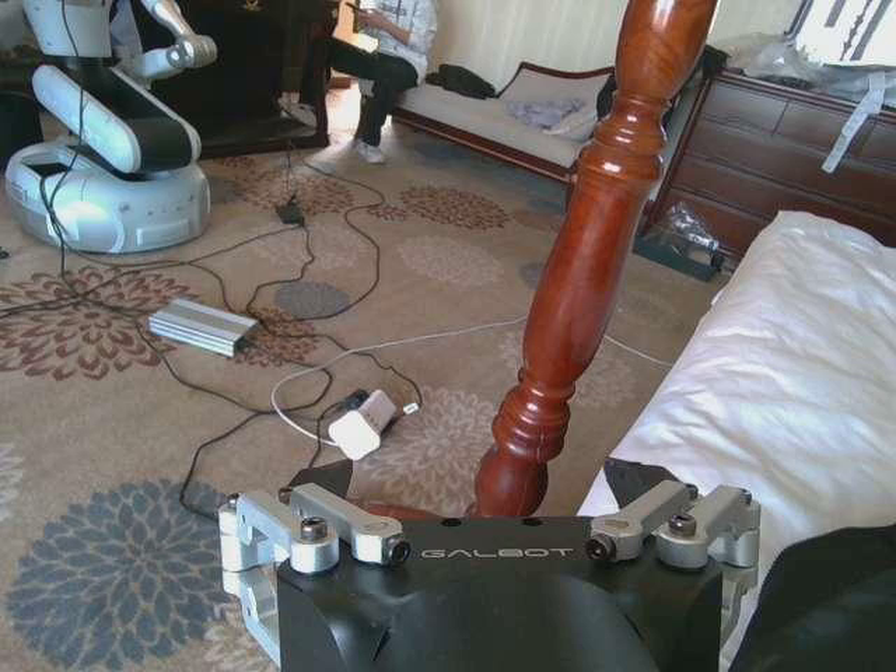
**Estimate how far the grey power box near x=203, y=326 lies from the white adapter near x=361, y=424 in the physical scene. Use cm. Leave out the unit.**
59

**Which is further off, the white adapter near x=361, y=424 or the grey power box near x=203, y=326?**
grey power box

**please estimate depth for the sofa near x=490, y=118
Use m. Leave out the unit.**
3.10

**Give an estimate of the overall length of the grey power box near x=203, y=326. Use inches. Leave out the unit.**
10

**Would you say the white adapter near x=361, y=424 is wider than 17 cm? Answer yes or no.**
no

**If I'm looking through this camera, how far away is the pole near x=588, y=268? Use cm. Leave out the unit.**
63

